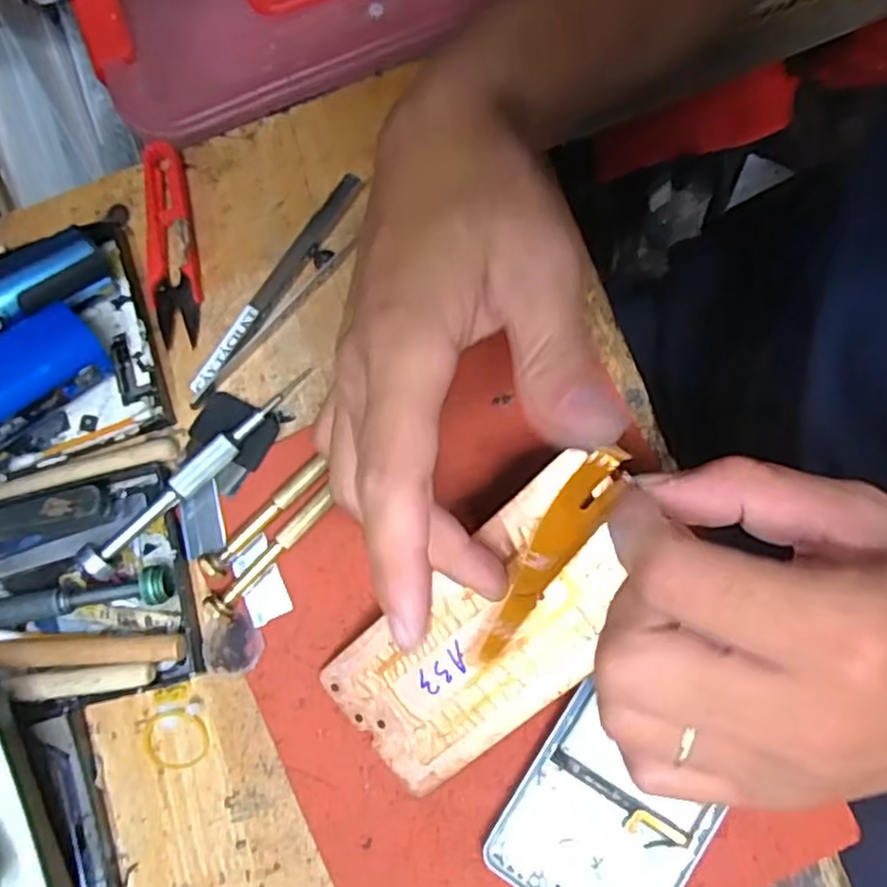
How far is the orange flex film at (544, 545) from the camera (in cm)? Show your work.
Edges: (627, 455), (478, 645)
Physical size across the line of sight ≈ 8.6 cm
Size in the image = √((627 − 478)² + (645 − 455)²) = 241 px
Focal length ≈ 700 px
Distance = focal length × physical size ÷ size in the image = 700 × 8.6 ÷ 241 = 25.0 cm
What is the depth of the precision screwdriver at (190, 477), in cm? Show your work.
Edges: (74, 579), (310, 372)
Physical size across the line of sight ≈ 14.0 cm
Size in the image = √((310 − 74)² + (579 − 372)²) = 314 px
Distance = focal length × physical size ÷ size in the image = 700 × 14.0 ÷ 314 = 31.2 cm
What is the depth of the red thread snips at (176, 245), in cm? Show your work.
Edges: (151, 144), (170, 348)
Physical size across the line of sight ≈ 9.9 cm
Size in the image = √((170 − 151)² + (348 − 144)²) = 205 px
Distance = focal length × physical size ÷ size in the image = 700 × 9.9 ÷ 205 = 33.8 cm
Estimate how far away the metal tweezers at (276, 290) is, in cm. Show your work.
Edges: (359, 179), (191, 404)
Physical size across the line of sight ≈ 13.3 cm
Size in the image = √((359 − 191)² + (404 − 179)²) = 281 px
Distance = focal length × physical size ÷ size in the image = 700 × 13.3 ÷ 281 = 33.1 cm
